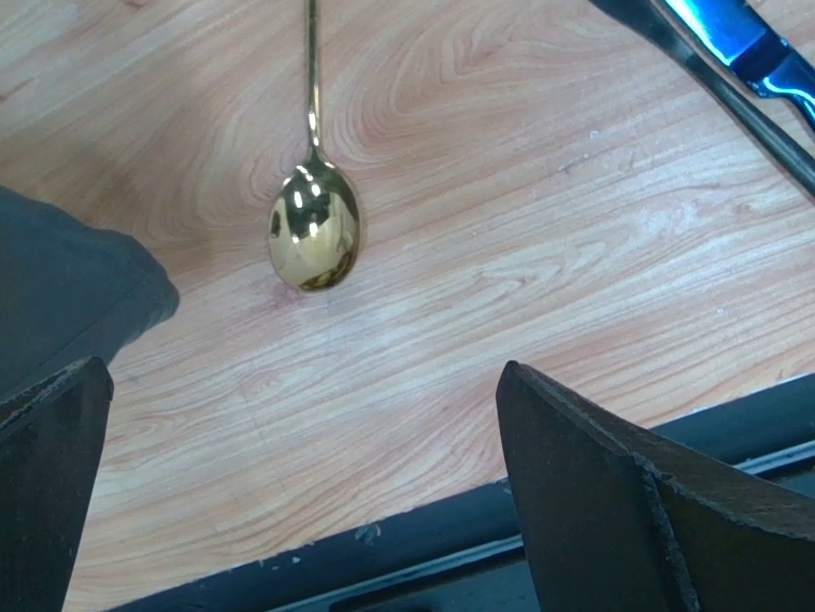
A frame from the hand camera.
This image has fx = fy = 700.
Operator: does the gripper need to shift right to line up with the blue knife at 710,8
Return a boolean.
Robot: true
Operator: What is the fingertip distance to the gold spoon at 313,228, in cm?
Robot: approx. 13.4 cm
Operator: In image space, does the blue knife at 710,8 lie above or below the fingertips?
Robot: above
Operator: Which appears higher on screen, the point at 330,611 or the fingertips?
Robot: the fingertips
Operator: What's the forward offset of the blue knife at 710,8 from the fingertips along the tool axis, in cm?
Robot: approx. 16.6 cm
